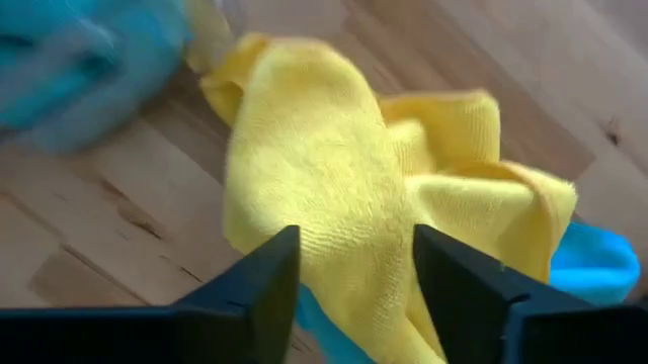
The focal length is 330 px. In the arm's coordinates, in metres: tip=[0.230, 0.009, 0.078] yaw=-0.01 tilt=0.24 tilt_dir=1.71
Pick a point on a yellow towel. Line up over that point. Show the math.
Yellow towel: pixel (324, 163)
Going straight down, the gripper lands at: (356, 221)
Gap right in the picture ≈ -0.014 m
Gap up in the picture ≈ 0.023 m
Picture right, in the arm's axes = (cos(yaw), sin(yaw)) = (cos(-0.01), sin(-0.01)) = (1.000, -0.010)
Picture up, in the arm's axes = (-sin(yaw), cos(yaw)) = (0.010, 1.000)
Move = gap right × picture right + gap up × picture up = -0.014 × (1.000, -0.010) + 0.023 × (0.010, 1.000) = (-0.014, 0.023) m
Goal = tip + move = (0.230, 0.009) + (-0.014, 0.023) = (0.216, 0.032) m
Length of the move = √((-0.014)² + 0.023²) = 0.027 m
Lined up before moving (within 0.02 m)? 0.027 ≥ 0.02, so no
